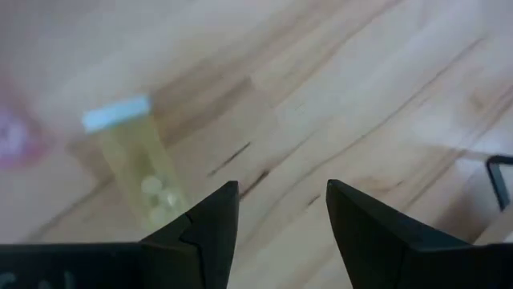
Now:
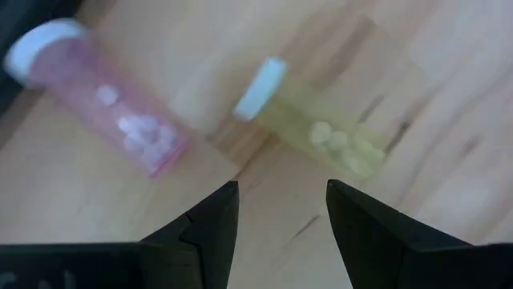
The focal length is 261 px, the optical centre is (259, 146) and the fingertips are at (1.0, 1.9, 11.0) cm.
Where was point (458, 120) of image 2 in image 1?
[306, 177]
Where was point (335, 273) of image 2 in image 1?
out of view
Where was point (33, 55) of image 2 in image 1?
out of view
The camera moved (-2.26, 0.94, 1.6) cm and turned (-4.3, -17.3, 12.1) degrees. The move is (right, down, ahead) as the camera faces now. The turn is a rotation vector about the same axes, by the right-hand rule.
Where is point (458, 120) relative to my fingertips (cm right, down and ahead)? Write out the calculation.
Match in image 1: (306, 177)
Lens distortion: small
Without the rotation = (306, 177) rotated by (4.3, 17.3, -12.1) degrees = (398, 139)
Shift in x = 398 - 458 = -60 px
Pixels from centre = 398 - 259 = 139 px
Depth = (focal length * move right - pixels from centre * move ahead) / shift = (261 * (-2.26) - 139 * 1.6) / (-60) = (-589.86 - 222.4) / (-60) = -812.26 / (-60) = 13.5 cm
Right of the camera ~ 10.5 cm
Down from the camera ~ -1.4 cm
Offset = (right, down, depth) - fingertips = (10.5, -1.4, 13.5) - (1.0, 1.9, 11.0) = (9.5, -3.3, 2.5) cm
Between the fingers? no
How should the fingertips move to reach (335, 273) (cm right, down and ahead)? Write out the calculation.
Match in image 1: out of view, so can't triangulate
Depth ~ 13.7 cm
Right of the camera = (x - centre x) * depth / focal length = (335 - 259) * 13.7 / 261 = 4.0 cm
Down from the camera = (y - centre y) * depth / focal length = (273 - 146) * 13.7 / 261 = 6.7 cm
Offset = (right, down, depth) - fingertips = (4.0, 6.7, 13.7) - (1.0, 1.9, 11.0) = (3.0, 4.8, 2.7) cm
Between the fingers? no
